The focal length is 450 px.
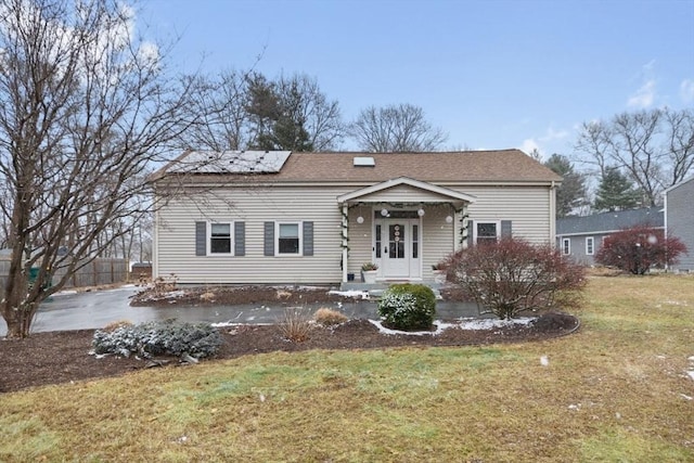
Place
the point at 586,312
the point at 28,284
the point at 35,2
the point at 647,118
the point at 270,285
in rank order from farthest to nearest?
the point at 647,118, the point at 270,285, the point at 586,312, the point at 28,284, the point at 35,2

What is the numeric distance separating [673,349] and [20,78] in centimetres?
926

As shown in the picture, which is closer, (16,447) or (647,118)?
(16,447)

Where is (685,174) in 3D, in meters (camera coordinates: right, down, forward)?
(30.46, -5.17, 40.28)

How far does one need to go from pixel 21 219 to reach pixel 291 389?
4812 millimetres

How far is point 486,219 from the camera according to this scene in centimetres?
1523

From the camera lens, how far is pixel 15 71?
5.93 metres

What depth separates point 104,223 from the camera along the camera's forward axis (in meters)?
6.55

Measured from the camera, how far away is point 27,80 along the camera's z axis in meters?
5.94

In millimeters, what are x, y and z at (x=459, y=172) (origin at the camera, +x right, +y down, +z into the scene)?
(3988, -2081, 15922)

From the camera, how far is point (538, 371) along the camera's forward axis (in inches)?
192

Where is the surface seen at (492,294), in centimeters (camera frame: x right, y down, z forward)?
(249, 107, 765)

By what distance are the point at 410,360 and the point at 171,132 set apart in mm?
4581

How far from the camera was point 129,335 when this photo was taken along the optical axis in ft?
19.0

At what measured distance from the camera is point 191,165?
6754mm

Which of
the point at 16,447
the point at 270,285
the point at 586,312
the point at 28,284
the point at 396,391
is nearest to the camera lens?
the point at 16,447

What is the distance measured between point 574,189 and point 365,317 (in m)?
42.8

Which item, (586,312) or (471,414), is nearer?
(471,414)

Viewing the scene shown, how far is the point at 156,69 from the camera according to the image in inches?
261

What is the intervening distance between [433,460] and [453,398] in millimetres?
1149

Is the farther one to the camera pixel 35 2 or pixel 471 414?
pixel 35 2

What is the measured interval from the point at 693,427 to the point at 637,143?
47.7 metres

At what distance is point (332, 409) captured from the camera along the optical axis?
154 inches
